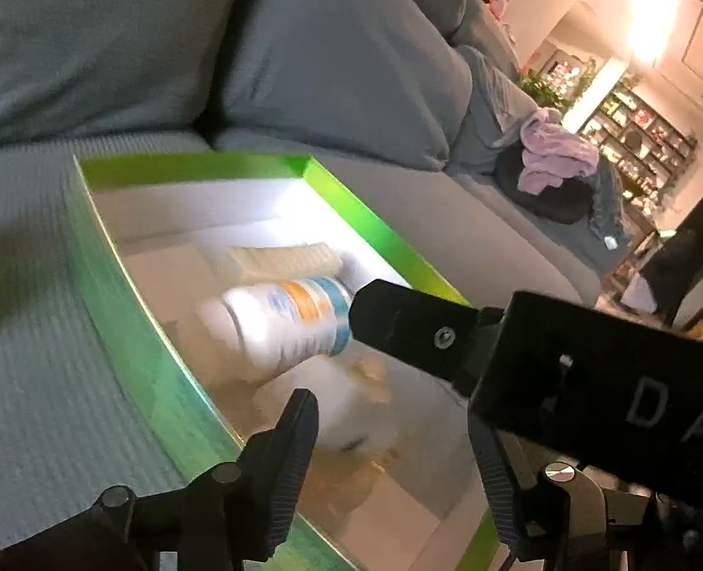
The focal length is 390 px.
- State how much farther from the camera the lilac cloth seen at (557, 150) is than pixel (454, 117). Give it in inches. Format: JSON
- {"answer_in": 13.9}
